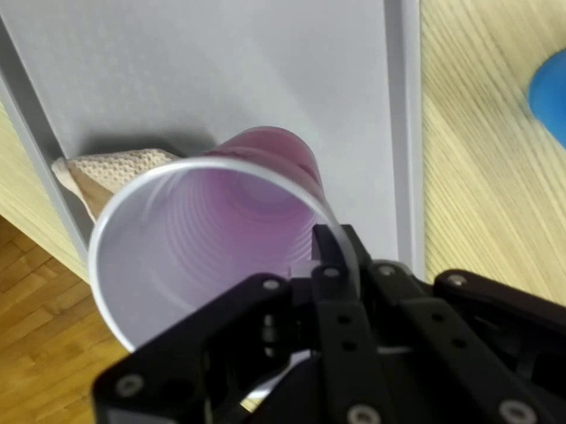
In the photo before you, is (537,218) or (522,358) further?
(537,218)

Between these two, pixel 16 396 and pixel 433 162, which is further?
pixel 16 396

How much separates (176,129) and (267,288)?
251 mm

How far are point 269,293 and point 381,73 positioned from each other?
245mm

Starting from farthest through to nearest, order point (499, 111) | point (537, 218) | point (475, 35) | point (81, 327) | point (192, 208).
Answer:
point (81, 327), point (537, 218), point (499, 111), point (475, 35), point (192, 208)

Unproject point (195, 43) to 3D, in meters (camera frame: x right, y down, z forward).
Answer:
(-0.063, -0.121, 0.305)

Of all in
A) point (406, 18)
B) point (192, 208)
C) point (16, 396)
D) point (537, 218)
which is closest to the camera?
point (192, 208)

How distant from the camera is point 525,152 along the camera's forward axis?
0.349 metres

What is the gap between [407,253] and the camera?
1.260 ft

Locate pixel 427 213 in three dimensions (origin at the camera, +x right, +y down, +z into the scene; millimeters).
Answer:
(123, 1, 378)

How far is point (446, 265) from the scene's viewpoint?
0.406m

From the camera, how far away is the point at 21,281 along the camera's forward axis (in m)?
1.388

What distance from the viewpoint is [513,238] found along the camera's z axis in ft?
1.278

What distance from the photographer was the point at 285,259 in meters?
0.226

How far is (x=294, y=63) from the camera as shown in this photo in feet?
1.022

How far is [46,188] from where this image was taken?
0.351 meters

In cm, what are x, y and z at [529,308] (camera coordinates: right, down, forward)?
(6.1, 2.4, 11.1)

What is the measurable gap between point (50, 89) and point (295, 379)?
324 mm

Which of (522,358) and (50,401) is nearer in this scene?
(522,358)

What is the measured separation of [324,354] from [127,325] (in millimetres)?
101

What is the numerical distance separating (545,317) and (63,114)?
13.52 inches

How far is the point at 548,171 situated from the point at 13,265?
4.884ft

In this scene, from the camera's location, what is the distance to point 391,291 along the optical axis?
0.388 feet
